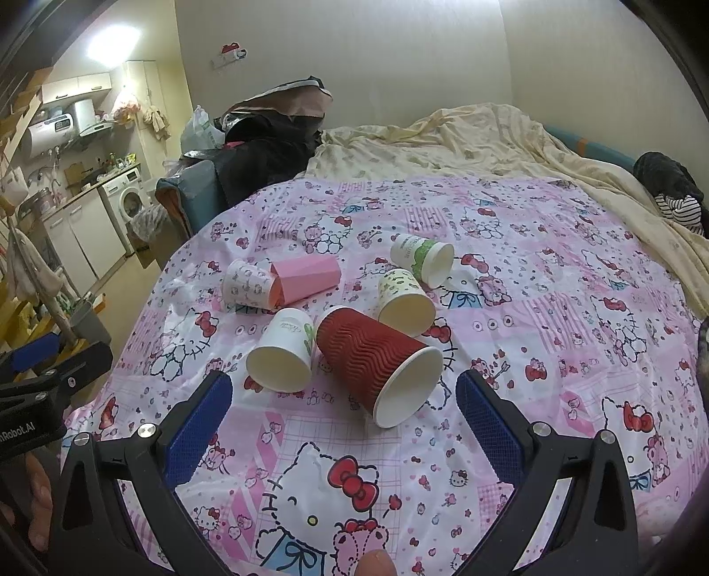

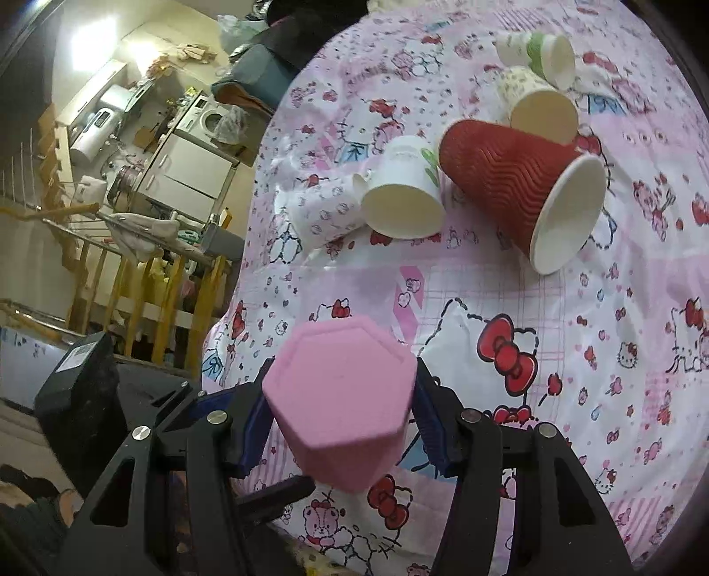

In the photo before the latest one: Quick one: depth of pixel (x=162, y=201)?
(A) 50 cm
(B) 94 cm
(A)
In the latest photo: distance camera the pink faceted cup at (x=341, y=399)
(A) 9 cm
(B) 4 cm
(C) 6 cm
(A)
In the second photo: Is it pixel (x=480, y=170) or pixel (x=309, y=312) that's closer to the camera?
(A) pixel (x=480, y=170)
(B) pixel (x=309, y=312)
(A)
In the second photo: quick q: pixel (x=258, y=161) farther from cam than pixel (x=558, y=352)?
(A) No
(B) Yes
(B)
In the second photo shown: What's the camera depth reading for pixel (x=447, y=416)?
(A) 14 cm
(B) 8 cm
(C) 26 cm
(B)
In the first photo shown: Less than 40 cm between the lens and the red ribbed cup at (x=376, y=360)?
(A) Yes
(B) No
(A)
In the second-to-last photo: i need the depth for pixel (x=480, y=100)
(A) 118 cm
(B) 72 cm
(A)
